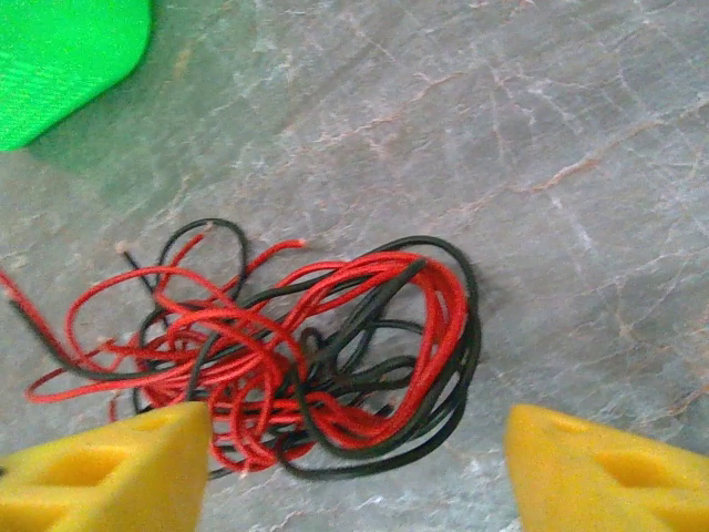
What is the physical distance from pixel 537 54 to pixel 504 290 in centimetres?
8.3

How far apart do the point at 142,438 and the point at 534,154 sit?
140 mm

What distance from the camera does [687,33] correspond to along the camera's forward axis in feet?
0.424

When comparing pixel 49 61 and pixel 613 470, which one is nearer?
pixel 613 470

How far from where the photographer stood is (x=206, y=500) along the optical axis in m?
0.212

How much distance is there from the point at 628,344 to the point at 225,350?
13.7 cm

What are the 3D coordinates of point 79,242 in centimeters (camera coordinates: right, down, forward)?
(-19.1, -1.4, 29.3)

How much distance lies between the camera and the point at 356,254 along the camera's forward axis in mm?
181

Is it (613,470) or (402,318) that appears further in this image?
(402,318)

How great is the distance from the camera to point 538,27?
15.1 centimetres

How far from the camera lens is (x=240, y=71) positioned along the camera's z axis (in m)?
0.226

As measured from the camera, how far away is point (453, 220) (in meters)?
0.161

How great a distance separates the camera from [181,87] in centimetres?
25.1

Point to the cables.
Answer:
[299, 355]

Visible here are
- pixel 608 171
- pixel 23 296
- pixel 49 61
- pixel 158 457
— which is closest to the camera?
pixel 158 457

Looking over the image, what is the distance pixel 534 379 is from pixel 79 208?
305mm

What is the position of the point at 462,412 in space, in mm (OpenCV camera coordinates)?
(35, 51, 146)

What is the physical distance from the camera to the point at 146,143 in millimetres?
263
